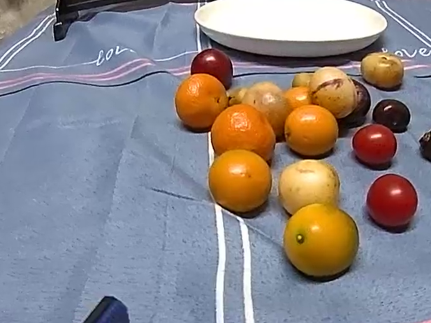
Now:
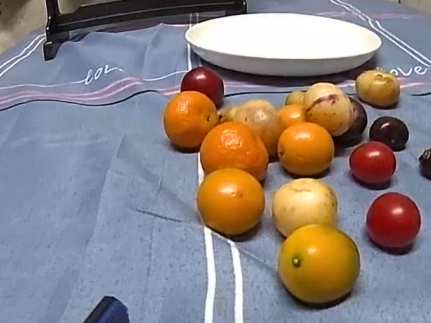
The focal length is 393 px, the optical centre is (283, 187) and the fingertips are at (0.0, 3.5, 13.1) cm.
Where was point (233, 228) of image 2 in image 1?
[242, 206]
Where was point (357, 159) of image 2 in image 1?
[360, 141]
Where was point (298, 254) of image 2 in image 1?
[301, 231]
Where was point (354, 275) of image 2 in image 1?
[354, 252]
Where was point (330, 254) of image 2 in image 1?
[331, 232]
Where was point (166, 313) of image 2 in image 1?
[181, 286]
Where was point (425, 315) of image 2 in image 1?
[417, 290]
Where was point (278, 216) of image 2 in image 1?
[284, 195]
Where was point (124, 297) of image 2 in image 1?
[141, 271]
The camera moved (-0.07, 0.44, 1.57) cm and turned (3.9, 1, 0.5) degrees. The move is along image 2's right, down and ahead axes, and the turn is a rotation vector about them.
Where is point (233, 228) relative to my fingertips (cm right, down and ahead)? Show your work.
Match in image 1: (242, 206)
Lens distortion: small
Without the rotation = (242, 206) rotated by (-3.9, -1, -0.5) degrees = (235, 233)
Disparity in y = 233 - 228 = 5 px, too small to triangulate
Depth by eye ≈ 21.1 cm
Right of the camera = (x - centre x) * depth / focal length = (233 - 283) * 21.1 / 393 = -2.7 cm
Down from the camera = (y - centre y) * depth / focal length = (228 - 187) * 21.1 / 393 = 2.2 cm
From the fingertips = (right, down, depth) - fingertips = (-2.7, 2.2, 21.1) - (0.0, 3.5, 13.1) = (-2.7, -1.3, 8.0) cm
If I closed now, would that point be between the fingertips? no
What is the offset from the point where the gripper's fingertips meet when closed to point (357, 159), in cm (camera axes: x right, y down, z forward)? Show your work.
Match in image 1: (360, 141)
Lens distortion: small
Without the rotation = (360, 141) rotated by (-3.9, -1, -0.5) degrees = (352, 167)
Disparity in y = 167 - 159 = 8 px, too small to triangulate
Depth by eye ≈ 26.2 cm
Right of the camera = (x - centre x) * depth / focal length = (357 - 283) * 26.2 / 393 = 4.9 cm
Down from the camera = (y - centre y) * depth / focal length = (159 - 187) * 26.2 / 393 = -1.9 cm
From the fingertips = (right, down, depth) - fingertips = (4.9, -1.9, 26.2) - (0.0, 3.5, 13.1) = (4.9, -5.4, 13.1) cm
If I closed now, would that point be between the fingertips? no
